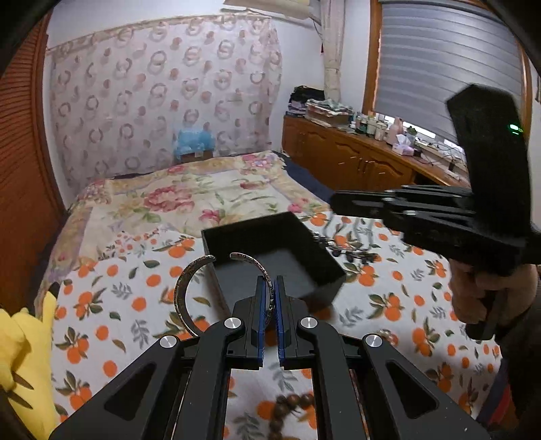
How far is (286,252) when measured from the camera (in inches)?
12.06

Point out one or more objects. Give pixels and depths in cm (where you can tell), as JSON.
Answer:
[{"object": "orange-print bedspread", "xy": [389, 305], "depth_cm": 24.1}, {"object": "silver open cuff bracelet", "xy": [189, 288]}, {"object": "black box", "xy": [271, 257], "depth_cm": 29.7}, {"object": "dark beaded strand", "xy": [348, 252]}]

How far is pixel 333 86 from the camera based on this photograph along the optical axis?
5.445ft

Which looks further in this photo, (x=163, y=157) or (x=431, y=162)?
(x=163, y=157)

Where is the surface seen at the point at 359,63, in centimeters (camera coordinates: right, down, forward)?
(86.0, -160.5, 138.3)

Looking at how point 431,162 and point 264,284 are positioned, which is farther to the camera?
point 431,162

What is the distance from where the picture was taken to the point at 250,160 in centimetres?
135.8

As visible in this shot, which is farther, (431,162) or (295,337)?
(431,162)

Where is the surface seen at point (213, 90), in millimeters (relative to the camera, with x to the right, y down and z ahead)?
(-538, -1310, 1582)

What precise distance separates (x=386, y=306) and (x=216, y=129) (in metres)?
2.046

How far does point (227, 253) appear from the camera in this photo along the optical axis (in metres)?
0.277

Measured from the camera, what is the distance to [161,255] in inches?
10.84

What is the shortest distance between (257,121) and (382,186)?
1.384 m

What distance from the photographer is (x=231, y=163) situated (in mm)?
1294

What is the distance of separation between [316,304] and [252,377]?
0.106 meters

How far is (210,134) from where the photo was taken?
181.3cm

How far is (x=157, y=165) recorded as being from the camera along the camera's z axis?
173.9cm

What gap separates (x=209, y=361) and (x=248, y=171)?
4.158ft
